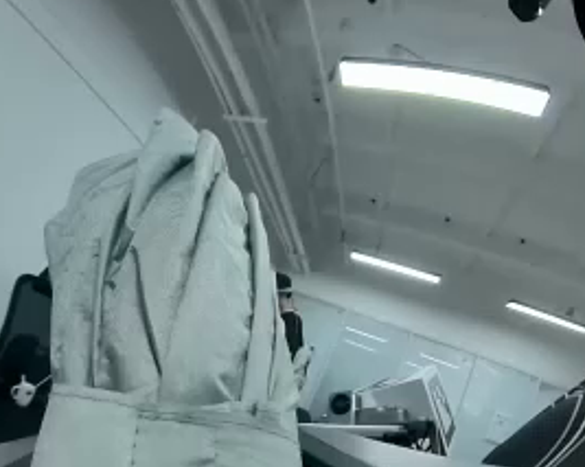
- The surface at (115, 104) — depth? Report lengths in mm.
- 1864 millimetres
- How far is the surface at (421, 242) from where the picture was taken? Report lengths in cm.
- 493.5 centimetres
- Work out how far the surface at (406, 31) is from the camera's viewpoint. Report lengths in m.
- 2.406 metres
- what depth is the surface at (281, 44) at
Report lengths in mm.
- 2830 millimetres
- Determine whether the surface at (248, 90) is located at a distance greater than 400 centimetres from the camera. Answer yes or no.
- No
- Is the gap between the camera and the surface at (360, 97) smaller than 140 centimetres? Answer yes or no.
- No
